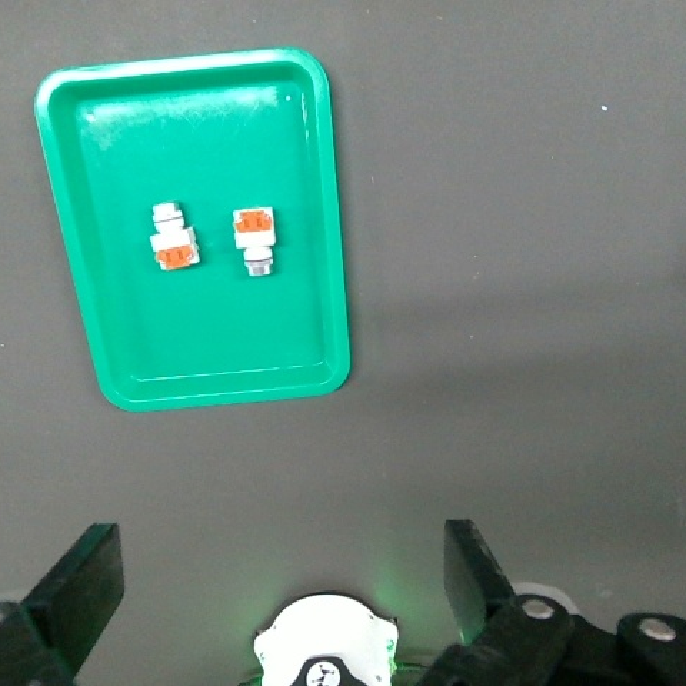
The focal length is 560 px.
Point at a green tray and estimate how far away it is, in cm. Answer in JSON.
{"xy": [219, 135], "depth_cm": 52.8}
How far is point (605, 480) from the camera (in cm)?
66.1
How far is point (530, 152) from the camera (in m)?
0.537
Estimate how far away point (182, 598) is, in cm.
70.9
